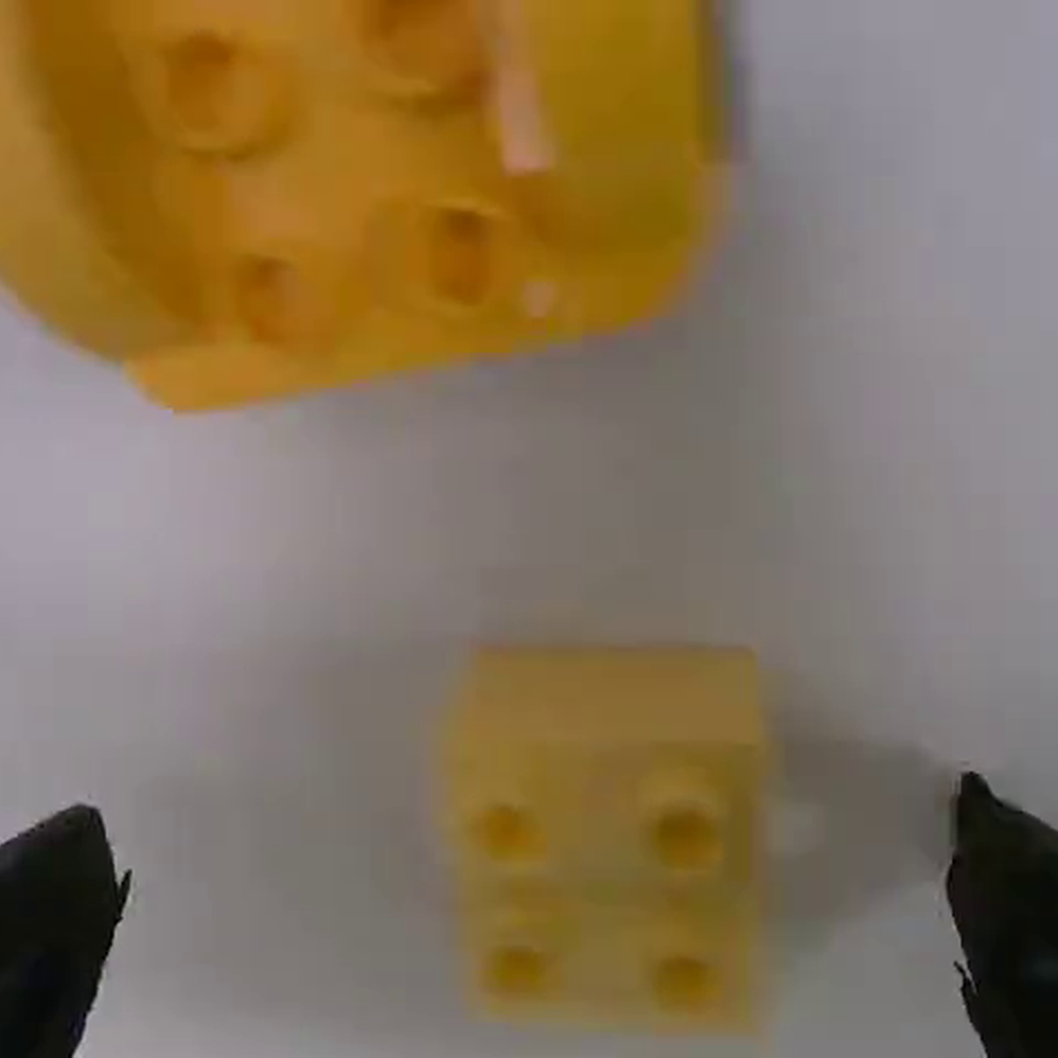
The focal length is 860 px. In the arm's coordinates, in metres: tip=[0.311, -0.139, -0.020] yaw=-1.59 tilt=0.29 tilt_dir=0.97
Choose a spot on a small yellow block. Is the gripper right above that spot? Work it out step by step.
Small yellow block: at (609, 858)
Spot straight below the gripper: (534, 849)
Offset right in the picture ≈ 0.009 m
Offset up in the picture ≈ 0.006 m
Picture right, in the arm's axes = (cos(yaw), sin(yaw)) = (cos(-1.59), sin(-1.59)) = (-0.019, -1.000)
Picture up, in the arm's axes = (-sin(yaw), cos(yaw)) = (1.000, -0.019)
Move = offset right × picture right + offset up × picture up = 0.009 × (-0.019, -1.000) + 0.006 × (1.000, -0.019) = (0.006, -0.009) m
Goal = tip + move = (0.311, -0.139) + (0.006, -0.009) = (0.317, -0.148) m
Distance to move = √(0.006² + (-0.009)²) = 0.011 m
Lined up (within 0.02 m)? 0.011 < 0.02, so yes
